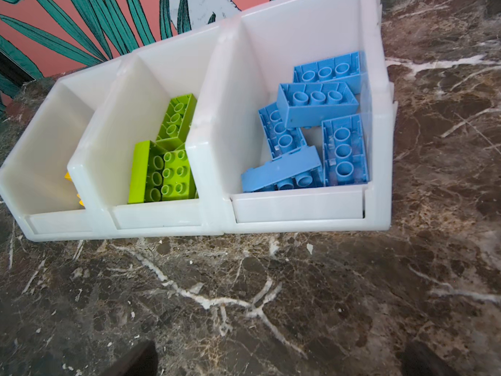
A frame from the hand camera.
To shove the green brick at (174, 130) toward the middle of the image, which side of it do you press on, left or right?
=> left
If the image were flipped only top to bottom, which side of the on-edge blue lego at (344, 148) would the green brick at (174, 130) be on, left or right?
=> left
Does dragging the on-edge blue lego at (344, 148) leftward take it away from the middle of the image?
=> no
